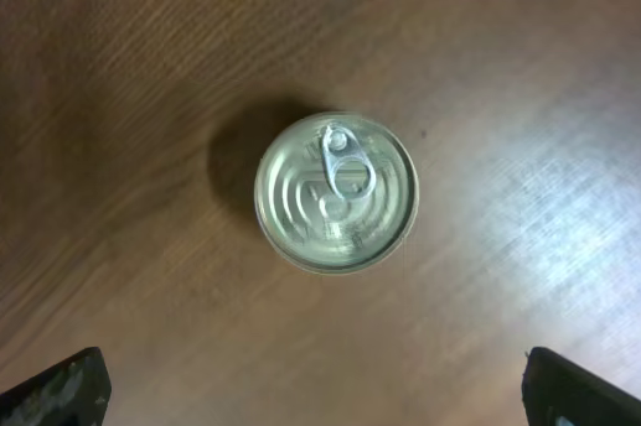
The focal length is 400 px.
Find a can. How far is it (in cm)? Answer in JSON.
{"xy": [337, 180], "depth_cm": 18.5}
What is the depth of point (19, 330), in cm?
23.1
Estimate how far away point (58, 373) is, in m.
0.078
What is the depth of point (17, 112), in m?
0.199
